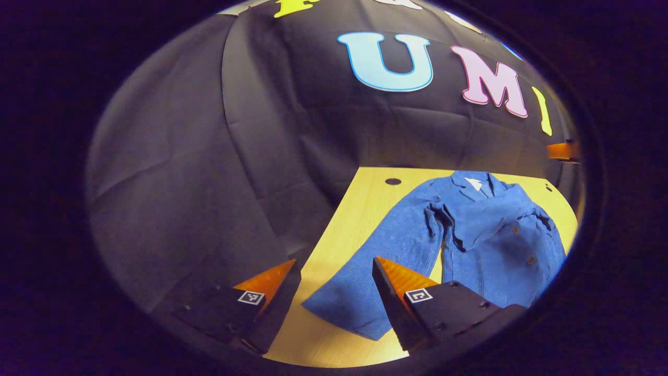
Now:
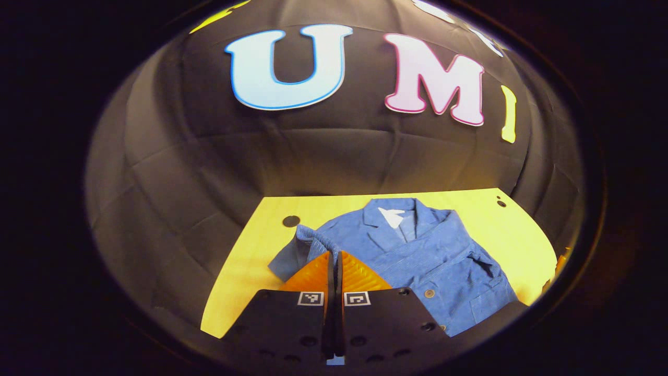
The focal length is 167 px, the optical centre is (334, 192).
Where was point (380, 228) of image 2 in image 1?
[467, 188]
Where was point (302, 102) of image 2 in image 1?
[408, 87]
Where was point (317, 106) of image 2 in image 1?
[418, 92]
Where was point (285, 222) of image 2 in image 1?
[388, 182]
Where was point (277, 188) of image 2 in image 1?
[373, 159]
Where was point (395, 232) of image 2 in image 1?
[478, 192]
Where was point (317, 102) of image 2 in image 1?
[419, 89]
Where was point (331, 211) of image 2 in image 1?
[425, 176]
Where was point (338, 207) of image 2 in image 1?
[430, 174]
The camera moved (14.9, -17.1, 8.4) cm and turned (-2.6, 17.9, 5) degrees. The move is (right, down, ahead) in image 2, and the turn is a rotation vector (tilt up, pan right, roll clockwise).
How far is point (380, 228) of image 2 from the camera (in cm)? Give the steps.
Same point in image 1: (467, 188)
Lens distortion: too large to triangulate
Depth by eye ≈ 41.7 cm
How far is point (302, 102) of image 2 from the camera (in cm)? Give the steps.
Same point in image 1: (408, 87)
Lens distortion: too large to triangulate
Depth by eye ≈ 35.2 cm
